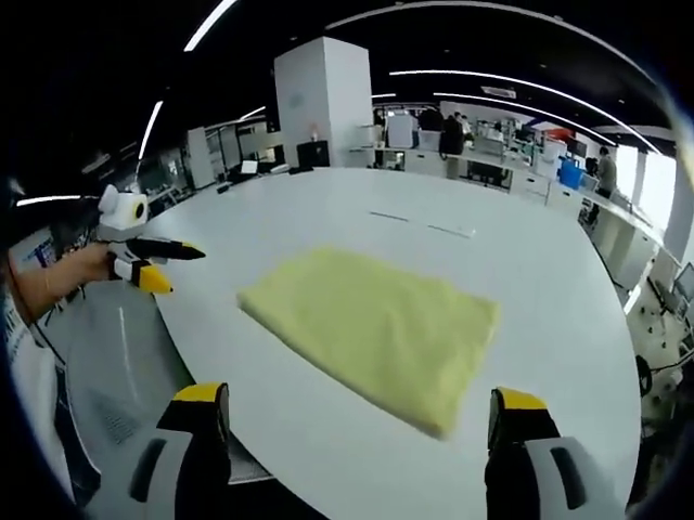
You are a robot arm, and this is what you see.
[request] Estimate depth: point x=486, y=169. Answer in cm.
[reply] Roughly 260.0 cm.
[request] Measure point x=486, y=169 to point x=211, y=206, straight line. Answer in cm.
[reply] Roughly 328.6 cm.
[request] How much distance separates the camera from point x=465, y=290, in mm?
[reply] Its depth is about 343 mm.
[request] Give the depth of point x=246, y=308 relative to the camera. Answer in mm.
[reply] 349 mm from the camera.
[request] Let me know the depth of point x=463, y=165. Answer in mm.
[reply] Depth: 2624 mm.
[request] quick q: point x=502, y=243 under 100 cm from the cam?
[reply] yes
